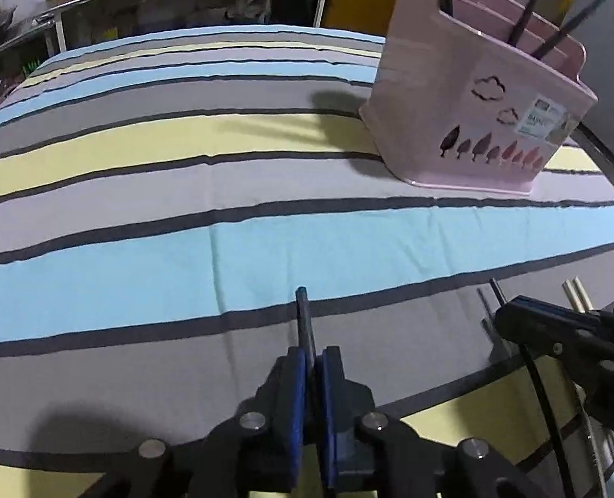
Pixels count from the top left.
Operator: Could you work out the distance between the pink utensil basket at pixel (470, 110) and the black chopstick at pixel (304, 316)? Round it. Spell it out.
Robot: six inches
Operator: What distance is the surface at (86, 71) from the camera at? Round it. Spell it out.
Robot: ten inches
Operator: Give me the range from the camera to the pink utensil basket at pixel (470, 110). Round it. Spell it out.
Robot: six inches
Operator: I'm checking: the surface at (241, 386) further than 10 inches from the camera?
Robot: no
